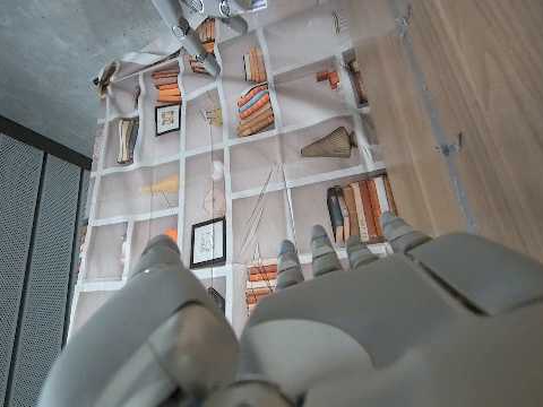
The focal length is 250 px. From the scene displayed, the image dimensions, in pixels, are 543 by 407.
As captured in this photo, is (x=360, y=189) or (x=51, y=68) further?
(x=51, y=68)

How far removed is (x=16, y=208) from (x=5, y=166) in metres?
0.188

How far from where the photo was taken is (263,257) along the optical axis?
582 mm

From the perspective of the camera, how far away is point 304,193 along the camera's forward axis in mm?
601

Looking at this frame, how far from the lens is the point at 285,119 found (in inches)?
27.10

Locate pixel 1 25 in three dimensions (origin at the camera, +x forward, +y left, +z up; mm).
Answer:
(915, 922, 560)

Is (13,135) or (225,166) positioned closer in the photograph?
(225,166)

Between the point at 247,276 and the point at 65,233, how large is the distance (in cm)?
129.9

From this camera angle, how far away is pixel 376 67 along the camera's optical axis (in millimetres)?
476

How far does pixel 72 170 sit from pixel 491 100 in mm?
1865

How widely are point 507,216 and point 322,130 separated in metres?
0.488

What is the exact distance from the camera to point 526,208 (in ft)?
0.554

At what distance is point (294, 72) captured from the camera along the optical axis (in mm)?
728

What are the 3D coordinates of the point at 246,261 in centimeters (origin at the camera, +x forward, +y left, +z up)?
(59.0, 5.9, -12.6)

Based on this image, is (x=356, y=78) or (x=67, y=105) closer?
(x=356, y=78)

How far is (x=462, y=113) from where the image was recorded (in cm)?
22.6

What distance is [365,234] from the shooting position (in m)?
0.530
